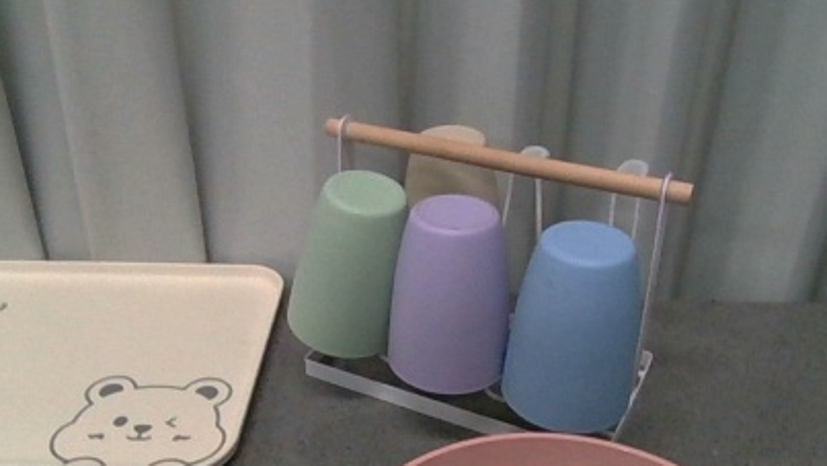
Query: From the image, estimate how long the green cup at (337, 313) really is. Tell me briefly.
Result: The length of the green cup at (337, 313) is about 12.2 cm.
